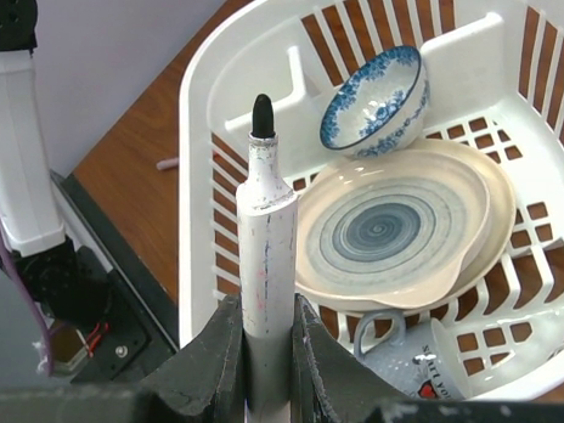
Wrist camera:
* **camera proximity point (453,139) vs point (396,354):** Point (396,354)
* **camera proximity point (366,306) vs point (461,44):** Point (366,306)
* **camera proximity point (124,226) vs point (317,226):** Point (317,226)
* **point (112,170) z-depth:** 72 cm
